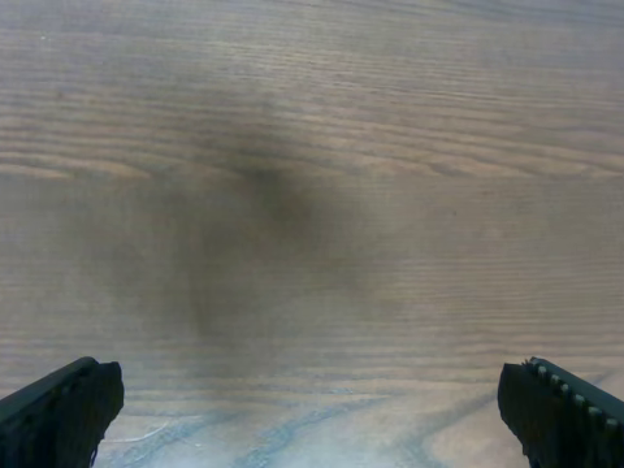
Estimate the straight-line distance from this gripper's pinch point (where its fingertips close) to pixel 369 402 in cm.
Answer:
23.5

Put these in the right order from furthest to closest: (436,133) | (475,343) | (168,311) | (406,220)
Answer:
(436,133), (406,220), (475,343), (168,311)

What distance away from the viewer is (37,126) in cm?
33.8

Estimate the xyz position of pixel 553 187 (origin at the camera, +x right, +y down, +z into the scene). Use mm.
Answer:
(229, -44, 397)

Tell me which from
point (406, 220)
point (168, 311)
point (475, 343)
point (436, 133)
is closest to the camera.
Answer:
point (168, 311)

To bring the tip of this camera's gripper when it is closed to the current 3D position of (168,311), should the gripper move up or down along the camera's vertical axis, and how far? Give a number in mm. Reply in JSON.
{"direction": "down", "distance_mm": 22}

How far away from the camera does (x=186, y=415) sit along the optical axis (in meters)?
0.287

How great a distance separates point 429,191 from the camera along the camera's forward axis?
1.228 feet

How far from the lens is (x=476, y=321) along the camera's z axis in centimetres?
34.2

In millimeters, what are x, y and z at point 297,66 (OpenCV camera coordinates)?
(-14, -157, 396)

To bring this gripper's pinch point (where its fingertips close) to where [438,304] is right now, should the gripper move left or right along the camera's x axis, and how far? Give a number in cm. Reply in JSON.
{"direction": "right", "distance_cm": 10.3}

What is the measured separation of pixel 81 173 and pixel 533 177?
0.397m

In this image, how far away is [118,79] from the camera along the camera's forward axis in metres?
0.363

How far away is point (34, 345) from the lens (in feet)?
0.939

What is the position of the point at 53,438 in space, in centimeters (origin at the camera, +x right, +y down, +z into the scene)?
(-4.7, 3.7, 7.6)

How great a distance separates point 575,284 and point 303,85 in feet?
0.987

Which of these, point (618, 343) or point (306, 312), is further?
point (618, 343)

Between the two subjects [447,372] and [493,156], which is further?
[493,156]

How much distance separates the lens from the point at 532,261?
0.367 m

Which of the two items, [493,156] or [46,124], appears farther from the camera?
[493,156]

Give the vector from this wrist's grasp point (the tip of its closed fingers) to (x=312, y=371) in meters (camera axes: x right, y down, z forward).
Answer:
(0.001, 0.067, 0.214)

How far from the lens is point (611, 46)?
0.475 metres

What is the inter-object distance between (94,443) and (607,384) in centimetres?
39.0

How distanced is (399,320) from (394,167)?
0.135 meters

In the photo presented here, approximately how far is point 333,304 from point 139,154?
19.8 centimetres

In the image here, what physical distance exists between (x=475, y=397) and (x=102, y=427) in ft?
0.973

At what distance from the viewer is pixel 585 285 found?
36.8cm
